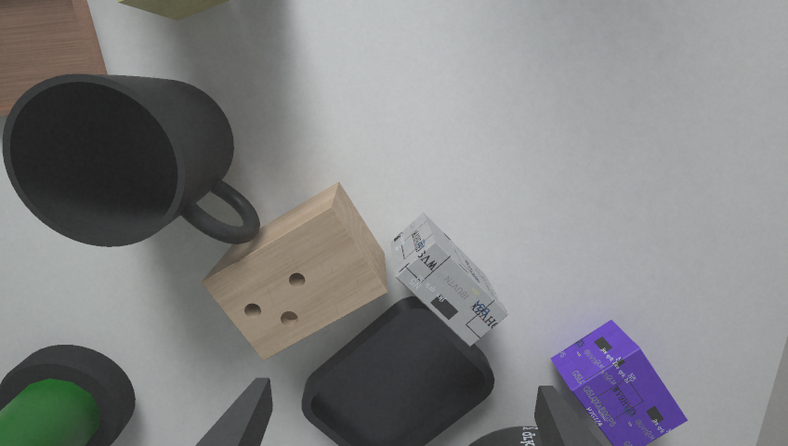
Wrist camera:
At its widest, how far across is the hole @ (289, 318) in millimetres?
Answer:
Around 10 mm
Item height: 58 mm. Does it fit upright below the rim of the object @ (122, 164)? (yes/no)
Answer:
Yes
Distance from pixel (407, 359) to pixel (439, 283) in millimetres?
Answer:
Around 106 mm
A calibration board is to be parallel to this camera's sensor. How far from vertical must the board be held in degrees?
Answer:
Around 72 deg
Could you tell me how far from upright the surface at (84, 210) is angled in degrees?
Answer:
Around 1 deg
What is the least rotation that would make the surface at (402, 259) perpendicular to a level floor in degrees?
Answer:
Around 0 deg
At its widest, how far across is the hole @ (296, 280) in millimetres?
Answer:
Around 9 mm
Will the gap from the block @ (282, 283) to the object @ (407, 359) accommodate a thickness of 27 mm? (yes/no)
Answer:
Yes
